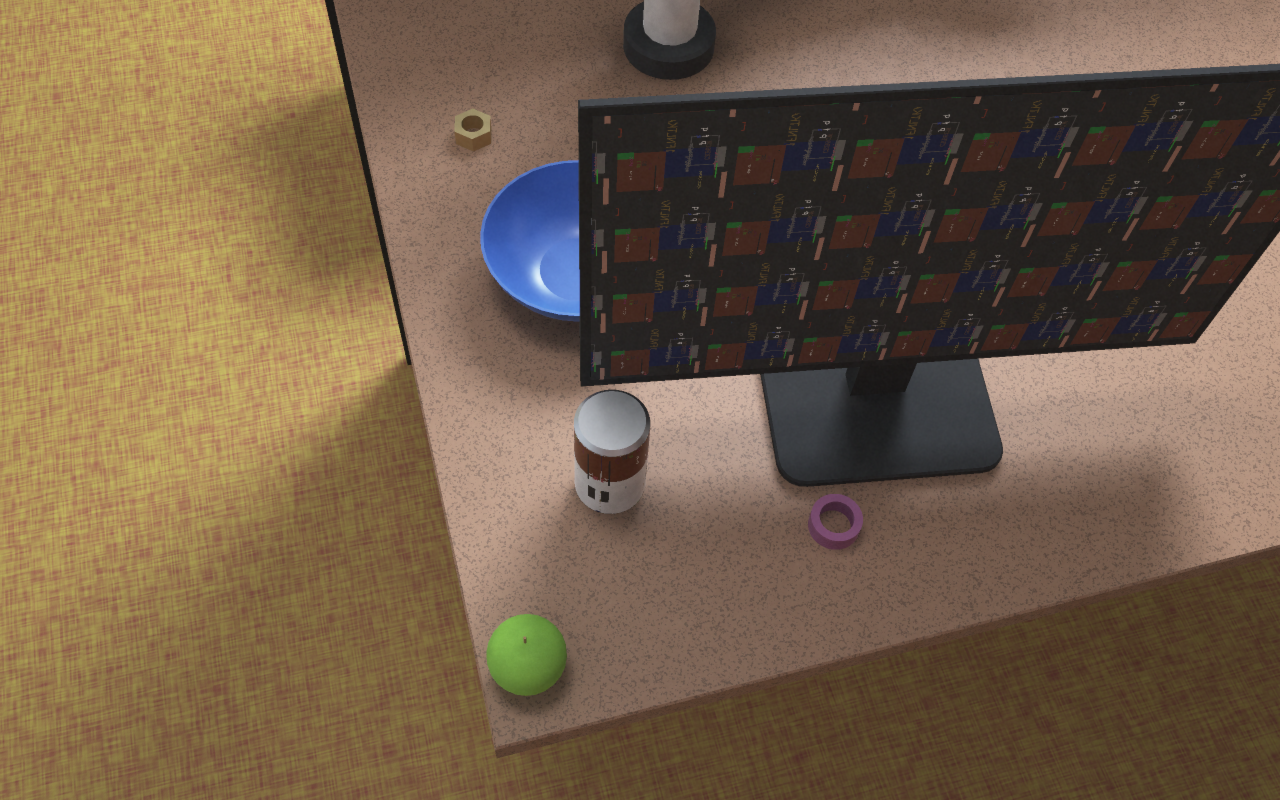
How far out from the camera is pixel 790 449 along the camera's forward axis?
1.214 m

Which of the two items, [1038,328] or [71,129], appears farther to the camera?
[71,129]

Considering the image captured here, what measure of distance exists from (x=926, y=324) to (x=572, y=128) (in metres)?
0.498

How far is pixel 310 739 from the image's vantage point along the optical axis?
190.4 cm

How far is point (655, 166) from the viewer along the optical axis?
0.908 metres

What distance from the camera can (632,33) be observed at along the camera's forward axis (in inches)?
57.09

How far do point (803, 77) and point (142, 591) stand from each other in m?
1.300

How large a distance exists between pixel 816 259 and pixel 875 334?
0.139 m

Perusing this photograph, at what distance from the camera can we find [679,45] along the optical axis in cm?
144.3

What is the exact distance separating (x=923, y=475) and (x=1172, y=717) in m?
1.030

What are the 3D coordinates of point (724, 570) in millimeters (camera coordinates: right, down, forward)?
(77, 155, 1159)

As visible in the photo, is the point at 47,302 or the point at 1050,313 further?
the point at 47,302

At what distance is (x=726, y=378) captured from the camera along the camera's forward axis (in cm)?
126.3

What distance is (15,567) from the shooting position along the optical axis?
6.642 feet

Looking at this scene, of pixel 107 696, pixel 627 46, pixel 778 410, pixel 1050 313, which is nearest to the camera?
pixel 1050 313

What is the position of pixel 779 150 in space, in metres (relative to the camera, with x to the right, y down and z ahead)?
(0.099, -0.177, 0.907)

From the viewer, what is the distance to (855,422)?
1231 millimetres

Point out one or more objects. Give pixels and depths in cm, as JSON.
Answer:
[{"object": "nut", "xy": [470, 122], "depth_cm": 140.7}]
